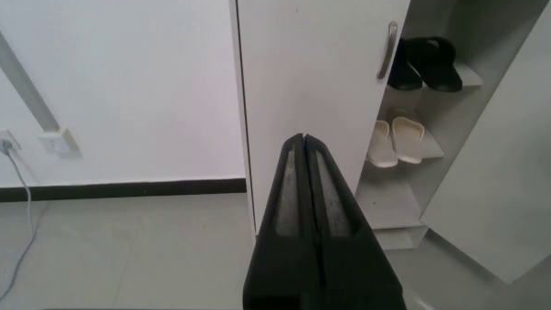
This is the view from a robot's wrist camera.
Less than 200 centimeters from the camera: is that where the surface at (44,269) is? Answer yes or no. Yes.
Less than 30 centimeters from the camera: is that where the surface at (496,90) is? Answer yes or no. No.
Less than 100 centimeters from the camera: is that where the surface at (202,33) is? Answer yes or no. Yes.
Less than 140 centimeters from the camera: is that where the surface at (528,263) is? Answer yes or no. Yes.
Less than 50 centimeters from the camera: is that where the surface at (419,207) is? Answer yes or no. No.
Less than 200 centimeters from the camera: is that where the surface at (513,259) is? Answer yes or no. Yes.
